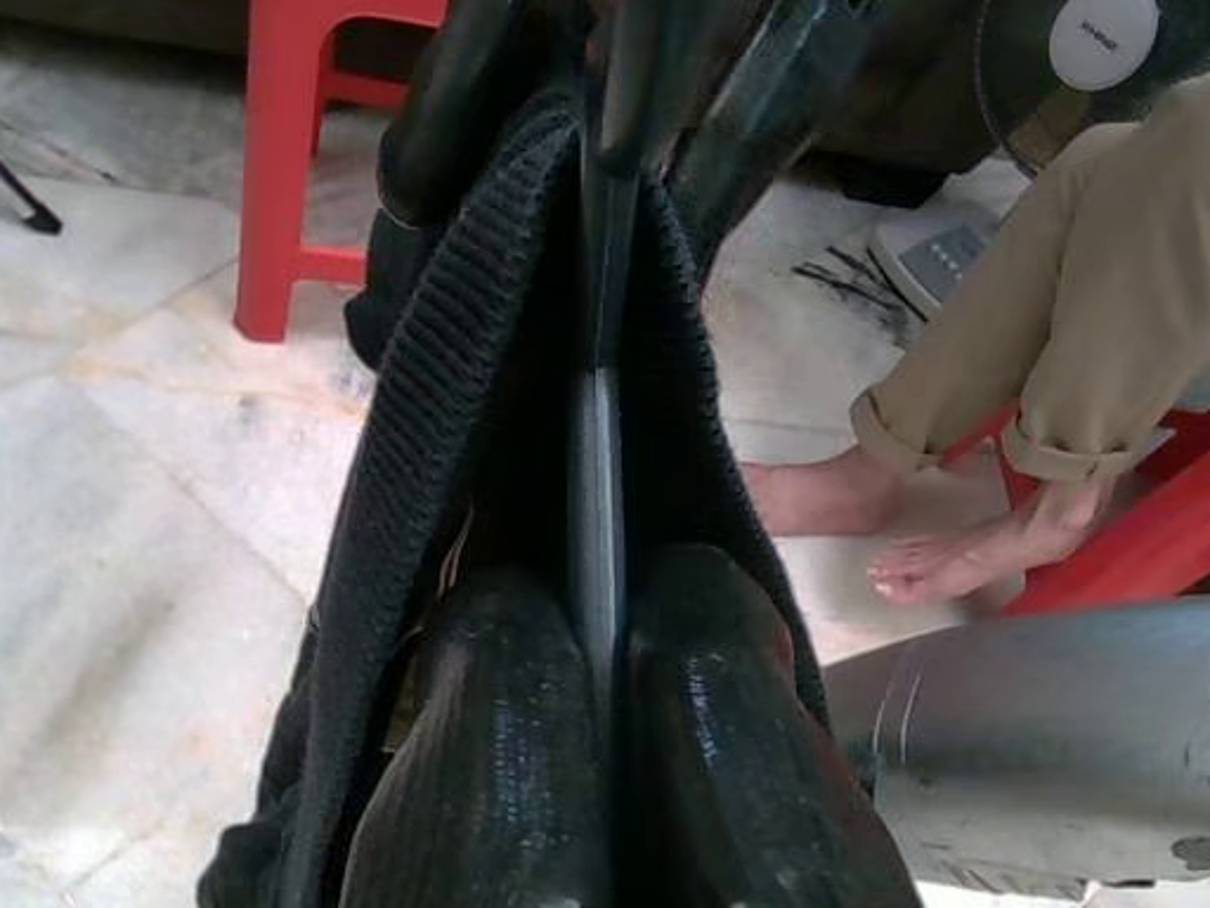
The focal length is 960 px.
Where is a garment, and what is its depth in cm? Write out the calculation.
Position in the image: (1114, 282)
Edge pixels: (1018, 206), (1195, 373)
Size in pixels = √((1195 - 1018)² + (373 - 206)²) = 243 px
Physical size ≈ 20.1 cm
Distance = focal length × physical size / size in pixels = 960 × 20.1 / 243 = 79.4 cm
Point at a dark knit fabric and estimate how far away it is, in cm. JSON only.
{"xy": [464, 436], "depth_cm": 8.6}
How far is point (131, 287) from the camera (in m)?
1.06
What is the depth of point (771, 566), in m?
0.10
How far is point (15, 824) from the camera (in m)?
0.77
